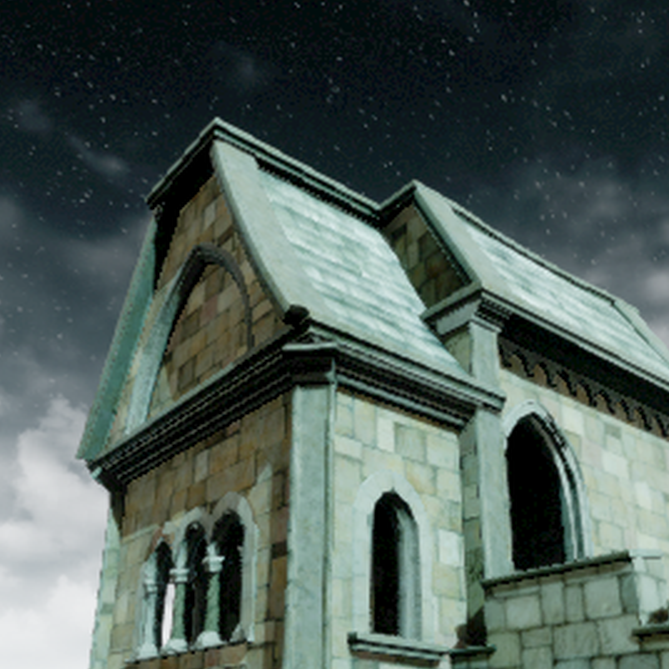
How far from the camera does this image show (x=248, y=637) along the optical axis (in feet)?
30.2

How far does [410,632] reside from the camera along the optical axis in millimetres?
9563

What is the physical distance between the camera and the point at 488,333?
12.2 metres

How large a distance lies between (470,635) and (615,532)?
13.8 ft

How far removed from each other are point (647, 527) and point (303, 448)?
7.40 m

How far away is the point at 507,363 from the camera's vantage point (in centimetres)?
1273

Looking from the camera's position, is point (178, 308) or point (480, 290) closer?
point (480, 290)

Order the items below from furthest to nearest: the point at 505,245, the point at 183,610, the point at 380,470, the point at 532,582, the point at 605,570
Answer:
the point at 505,245 > the point at 183,610 > the point at 380,470 > the point at 532,582 > the point at 605,570

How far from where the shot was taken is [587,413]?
13.9 meters

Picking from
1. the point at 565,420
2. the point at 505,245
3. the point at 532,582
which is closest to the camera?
the point at 532,582

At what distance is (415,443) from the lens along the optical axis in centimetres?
1084

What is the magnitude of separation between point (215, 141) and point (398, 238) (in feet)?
12.0

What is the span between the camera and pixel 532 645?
885cm

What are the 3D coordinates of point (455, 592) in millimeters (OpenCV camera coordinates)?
(1594, 3420, 10208)

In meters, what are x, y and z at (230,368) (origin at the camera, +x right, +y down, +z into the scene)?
(-1.42, 0.50, 10.92)

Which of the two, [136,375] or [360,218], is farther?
[360,218]

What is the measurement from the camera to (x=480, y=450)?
1102cm

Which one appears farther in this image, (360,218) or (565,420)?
(360,218)

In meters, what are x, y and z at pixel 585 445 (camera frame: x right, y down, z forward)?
(4.21, 1.92, 13.46)

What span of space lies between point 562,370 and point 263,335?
5.67 metres

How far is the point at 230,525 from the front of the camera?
10.7 meters

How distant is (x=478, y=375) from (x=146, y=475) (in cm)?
579

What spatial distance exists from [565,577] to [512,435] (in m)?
9.84
